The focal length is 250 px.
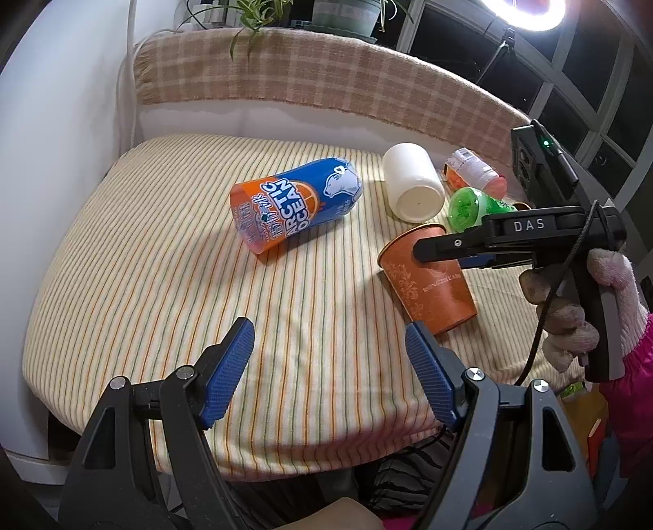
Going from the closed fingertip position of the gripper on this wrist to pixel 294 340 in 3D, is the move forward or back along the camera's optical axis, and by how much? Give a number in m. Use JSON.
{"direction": "forward", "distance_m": 0.052}

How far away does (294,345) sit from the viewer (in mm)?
180

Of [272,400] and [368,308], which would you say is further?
[368,308]

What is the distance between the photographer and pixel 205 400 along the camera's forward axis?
0.206ft

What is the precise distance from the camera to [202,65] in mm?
278

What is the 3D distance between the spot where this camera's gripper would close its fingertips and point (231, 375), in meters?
0.06

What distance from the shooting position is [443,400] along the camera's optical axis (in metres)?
0.07

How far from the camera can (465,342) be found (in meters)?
0.21

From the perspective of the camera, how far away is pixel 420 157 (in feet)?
0.93

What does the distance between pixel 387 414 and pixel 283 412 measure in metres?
0.07

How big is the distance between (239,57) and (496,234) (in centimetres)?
41.4

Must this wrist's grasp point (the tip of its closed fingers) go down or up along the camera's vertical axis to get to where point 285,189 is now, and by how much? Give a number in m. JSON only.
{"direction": "up", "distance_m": 0.092}

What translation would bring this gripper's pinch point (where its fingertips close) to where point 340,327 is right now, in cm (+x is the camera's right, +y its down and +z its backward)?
(1.1, 2.1, -6.7)

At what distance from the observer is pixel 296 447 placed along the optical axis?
13.4 centimetres

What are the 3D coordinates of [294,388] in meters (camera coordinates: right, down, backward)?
(-0.023, 0.091, -0.159)

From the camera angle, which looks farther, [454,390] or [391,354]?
[391,354]

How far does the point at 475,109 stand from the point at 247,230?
0.44m

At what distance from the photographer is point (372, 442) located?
5.99 inches

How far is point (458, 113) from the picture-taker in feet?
1.17

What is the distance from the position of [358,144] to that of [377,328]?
34.5 cm

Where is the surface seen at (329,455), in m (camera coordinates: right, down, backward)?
(0.001, 0.147, -0.145)

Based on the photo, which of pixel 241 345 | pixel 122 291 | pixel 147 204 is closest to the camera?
pixel 241 345

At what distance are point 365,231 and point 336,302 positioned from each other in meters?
0.10

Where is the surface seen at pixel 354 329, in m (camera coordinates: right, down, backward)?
(0.022, 0.058, -0.199)

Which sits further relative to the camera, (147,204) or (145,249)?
(147,204)

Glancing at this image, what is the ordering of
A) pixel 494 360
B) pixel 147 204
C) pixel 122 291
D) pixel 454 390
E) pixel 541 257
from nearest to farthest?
pixel 454 390
pixel 541 257
pixel 122 291
pixel 494 360
pixel 147 204

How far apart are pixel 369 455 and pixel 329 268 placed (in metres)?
0.17
